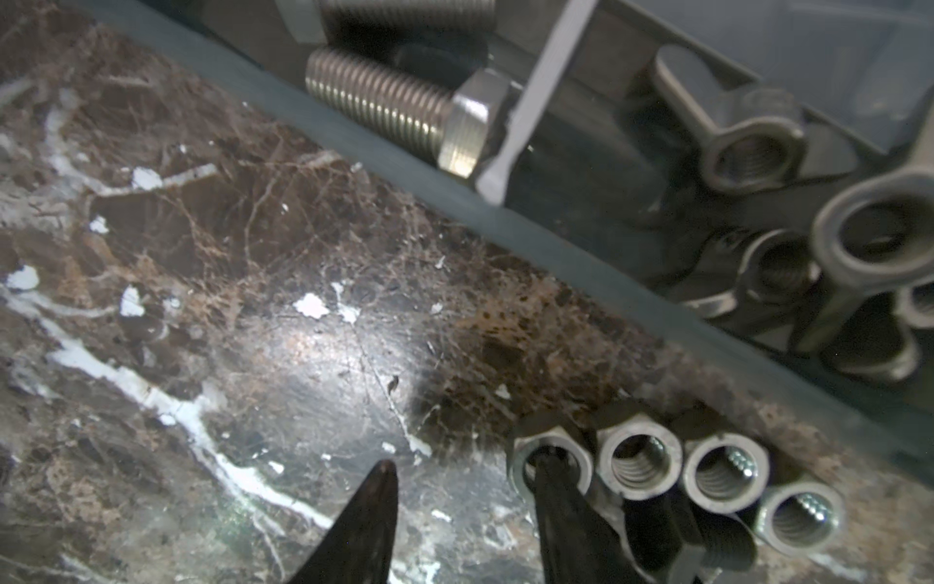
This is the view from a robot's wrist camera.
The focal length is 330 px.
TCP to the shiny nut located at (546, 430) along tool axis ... 0.008 metres
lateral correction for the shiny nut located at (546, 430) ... right
